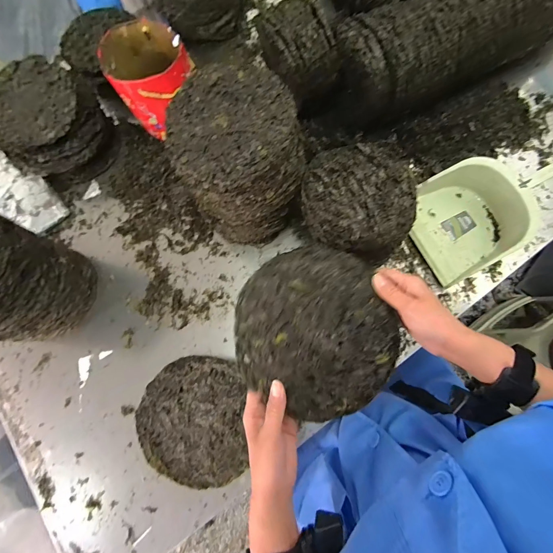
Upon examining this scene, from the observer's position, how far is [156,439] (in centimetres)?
55.2

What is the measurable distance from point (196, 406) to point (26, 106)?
700mm

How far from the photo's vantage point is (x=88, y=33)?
0.787 meters

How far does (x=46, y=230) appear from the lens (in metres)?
0.750

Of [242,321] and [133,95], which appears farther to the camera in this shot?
[133,95]

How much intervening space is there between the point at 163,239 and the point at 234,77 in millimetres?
391

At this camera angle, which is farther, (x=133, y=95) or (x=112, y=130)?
(x=112, y=130)

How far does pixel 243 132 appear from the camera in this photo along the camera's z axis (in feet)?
1.434

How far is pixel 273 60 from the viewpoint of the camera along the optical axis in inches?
25.34

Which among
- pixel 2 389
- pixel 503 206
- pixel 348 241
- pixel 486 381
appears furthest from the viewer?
pixel 2 389

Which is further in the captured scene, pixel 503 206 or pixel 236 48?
pixel 236 48

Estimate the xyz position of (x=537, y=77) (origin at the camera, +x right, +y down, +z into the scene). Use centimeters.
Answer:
(88.1, -67.0, 93.2)

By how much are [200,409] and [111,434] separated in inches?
8.77

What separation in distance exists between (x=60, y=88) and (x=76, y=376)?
60.0 cm

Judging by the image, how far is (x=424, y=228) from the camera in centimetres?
64.0

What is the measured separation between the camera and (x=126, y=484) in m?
0.614

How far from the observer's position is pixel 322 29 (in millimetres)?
578

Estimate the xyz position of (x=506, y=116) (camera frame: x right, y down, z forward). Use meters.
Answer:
(0.573, -0.397, 0.697)

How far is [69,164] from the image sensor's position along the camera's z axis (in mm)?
705

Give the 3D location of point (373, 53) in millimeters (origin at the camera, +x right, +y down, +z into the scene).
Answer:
(186, -423, 550)

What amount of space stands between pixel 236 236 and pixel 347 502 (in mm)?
486

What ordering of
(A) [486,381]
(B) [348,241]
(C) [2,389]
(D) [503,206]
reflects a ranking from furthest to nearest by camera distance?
(C) [2,389]
(D) [503,206]
(B) [348,241]
(A) [486,381]

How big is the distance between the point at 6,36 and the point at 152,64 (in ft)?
4.359
